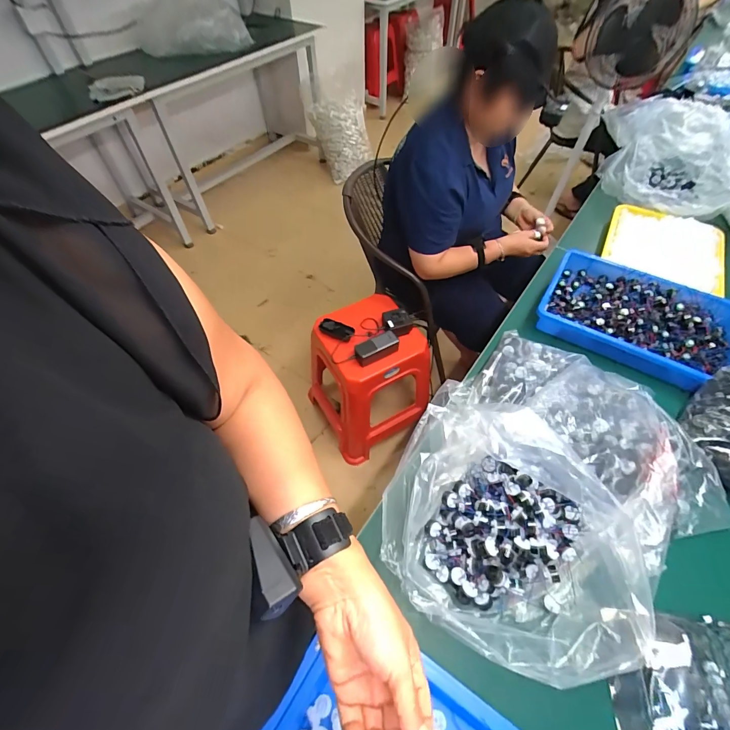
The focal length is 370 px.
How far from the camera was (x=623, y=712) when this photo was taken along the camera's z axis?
1.489 feet

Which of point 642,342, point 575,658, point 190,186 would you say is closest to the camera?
point 575,658

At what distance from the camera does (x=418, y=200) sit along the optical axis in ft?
3.371

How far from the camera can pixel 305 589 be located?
0.296 meters

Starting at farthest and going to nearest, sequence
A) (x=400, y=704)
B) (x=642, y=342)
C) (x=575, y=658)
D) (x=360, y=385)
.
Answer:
(x=360, y=385) → (x=642, y=342) → (x=575, y=658) → (x=400, y=704)

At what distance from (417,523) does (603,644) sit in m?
0.254

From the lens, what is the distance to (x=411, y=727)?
0.848 ft

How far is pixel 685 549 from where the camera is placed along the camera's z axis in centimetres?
71.3

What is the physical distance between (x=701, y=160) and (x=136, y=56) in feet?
7.841

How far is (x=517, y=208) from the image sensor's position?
123.1 centimetres

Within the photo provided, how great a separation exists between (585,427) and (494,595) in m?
0.290

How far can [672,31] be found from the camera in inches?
55.86

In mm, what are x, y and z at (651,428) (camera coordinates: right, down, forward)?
(450, 99, 573)

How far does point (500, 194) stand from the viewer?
1.124 metres

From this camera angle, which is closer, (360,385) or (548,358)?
(548,358)

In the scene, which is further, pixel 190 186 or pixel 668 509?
pixel 190 186

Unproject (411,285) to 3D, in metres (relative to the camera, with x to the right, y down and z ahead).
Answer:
(0.153, -0.264, 1.208)

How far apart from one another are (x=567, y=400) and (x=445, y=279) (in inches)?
23.92

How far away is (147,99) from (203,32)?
1.778 feet

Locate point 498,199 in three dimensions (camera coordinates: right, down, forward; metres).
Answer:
(0.406, -0.503, 1.108)

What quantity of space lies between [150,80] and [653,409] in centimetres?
231.6

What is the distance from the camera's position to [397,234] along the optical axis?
3.937 feet

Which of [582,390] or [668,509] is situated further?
[582,390]
